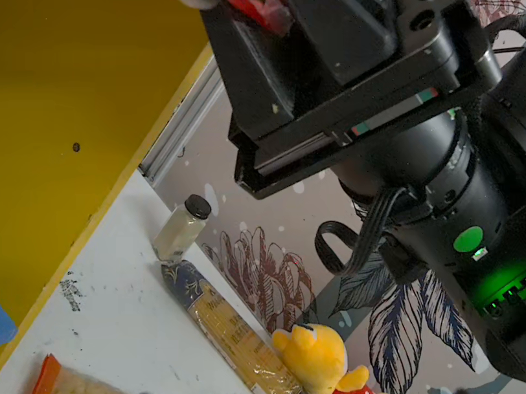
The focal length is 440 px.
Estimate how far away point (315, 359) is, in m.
0.65
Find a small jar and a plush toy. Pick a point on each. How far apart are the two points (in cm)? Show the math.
Small jar: at (188, 219), depth ~ 68.0 cm
Plush toy: at (309, 345), depth ~ 65.3 cm
Difference in the image plane ~ 25.6 cm
Depth difference = 68.0 - 65.3 = 2.7 cm
Straight-line distance = sqrt(difference in the image plane**2 + depth difference**2) = sqrt(25.6**2 + 2.7**2) = 25.7 cm
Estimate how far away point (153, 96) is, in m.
0.26
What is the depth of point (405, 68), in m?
0.13
